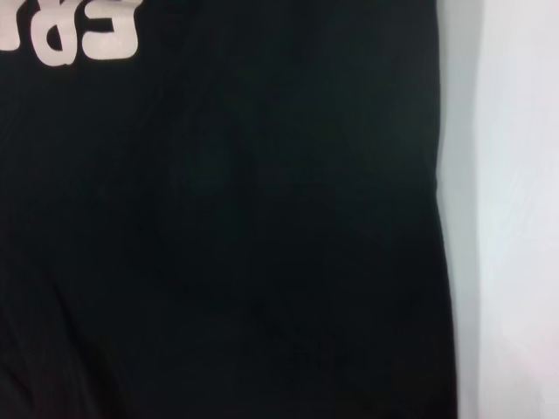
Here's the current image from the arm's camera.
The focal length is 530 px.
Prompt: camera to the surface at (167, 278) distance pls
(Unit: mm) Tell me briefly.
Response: 255 mm, roughly.

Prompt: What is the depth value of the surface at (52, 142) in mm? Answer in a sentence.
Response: Its depth is about 290 mm.

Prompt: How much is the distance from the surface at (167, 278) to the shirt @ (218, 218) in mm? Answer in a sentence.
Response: The distance is about 39 mm.

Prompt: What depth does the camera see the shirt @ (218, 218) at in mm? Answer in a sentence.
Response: The camera is 248 mm from the shirt @ (218, 218).

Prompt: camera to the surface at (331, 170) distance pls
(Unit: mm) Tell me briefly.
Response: 230 mm or so.

